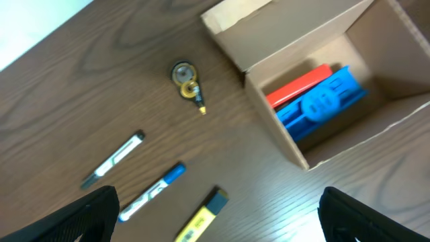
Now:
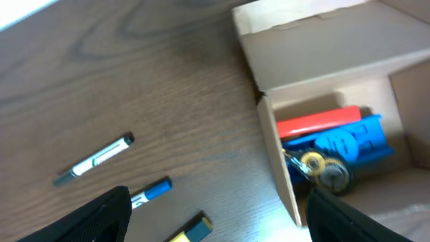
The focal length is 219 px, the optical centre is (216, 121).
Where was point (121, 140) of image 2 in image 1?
[134, 137]
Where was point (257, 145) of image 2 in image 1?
[253, 117]
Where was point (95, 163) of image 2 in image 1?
[114, 162]
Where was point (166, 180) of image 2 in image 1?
[179, 164]
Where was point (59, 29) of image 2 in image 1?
[61, 54]
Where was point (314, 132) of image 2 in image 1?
[299, 95]
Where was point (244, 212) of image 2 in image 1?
[253, 178]
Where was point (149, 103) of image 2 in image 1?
[152, 101]
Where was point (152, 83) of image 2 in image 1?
[152, 83]
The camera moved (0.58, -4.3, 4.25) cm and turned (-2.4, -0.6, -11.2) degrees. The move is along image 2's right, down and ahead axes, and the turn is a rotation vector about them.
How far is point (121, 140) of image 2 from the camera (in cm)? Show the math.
Match in image 1: (134, 137)
Lens distortion: small
Corrected for the turn = (134, 137) rotated by (2.4, 0.6, 11.2) degrees = (136, 112)
Parallax in y = 112 - 140 = -28 px
Pixels from centre = 112 - 121 = -9 px
Depth = (focal length * move down - pixels from centre * move ahead) / parallax = (219 * (-4.3) - (-9) * 4.25) / (-28) = (-941.7 - (-38.25)) / (-28) = -903.45 / (-28) = 32.3 cm
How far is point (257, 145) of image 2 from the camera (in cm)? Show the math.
Match in image 1: (253, 117)
Lens distortion: small
Corrected for the turn = (253, 117) rotated by (2.4, 0.6, 11.2) degrees = (256, 115)
Parallax in y = 115 - 145 = -30 px
Pixels from centre = 115 - 121 = -6 px
Depth = (focal length * move down - pixels from centre * move ahead) / parallax = (219 * (-4.3) - (-6) * 4.25) / (-30) = (-941.7 - (-25.5)) / (-30) = -916.2 / (-30) = 30.5 cm
